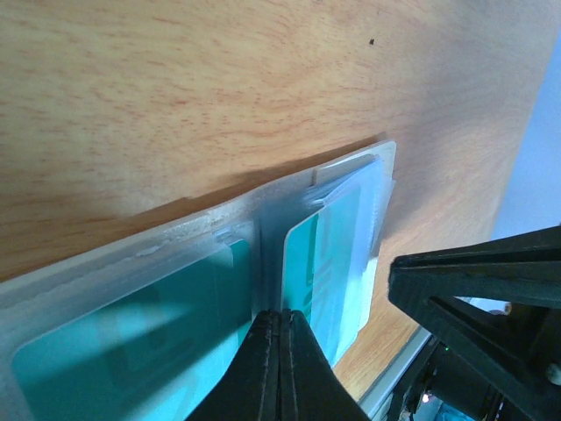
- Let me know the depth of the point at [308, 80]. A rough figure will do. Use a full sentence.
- The distance from the camera to the point at [308, 80] comes out to 102mm.
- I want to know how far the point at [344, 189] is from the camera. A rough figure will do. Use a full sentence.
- Along the camera's viewing axis, the point at [344, 189] is 121mm out.
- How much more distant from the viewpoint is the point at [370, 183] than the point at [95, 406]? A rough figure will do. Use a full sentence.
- Seen from the camera, the point at [370, 183] lies further off than the point at [95, 406] by about 66mm.
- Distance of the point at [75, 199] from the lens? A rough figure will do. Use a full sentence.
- In camera coordinates, the point at [75, 199] has a depth of 63mm.
